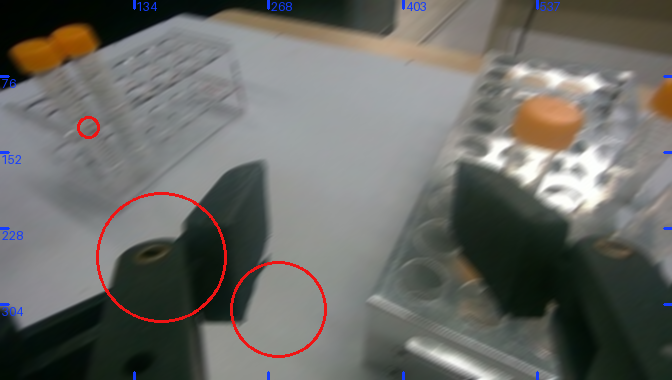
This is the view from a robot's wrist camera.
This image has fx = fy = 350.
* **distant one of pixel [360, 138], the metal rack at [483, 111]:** Pixel [360, 138].
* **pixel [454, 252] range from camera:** 146 millimetres.
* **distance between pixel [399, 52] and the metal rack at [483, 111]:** 299 millimetres.
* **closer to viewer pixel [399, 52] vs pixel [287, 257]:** Pixel [287, 257].
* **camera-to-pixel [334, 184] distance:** 281 millimetres.
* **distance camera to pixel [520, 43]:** 1323 millimetres.
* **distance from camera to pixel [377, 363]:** 173 millimetres.
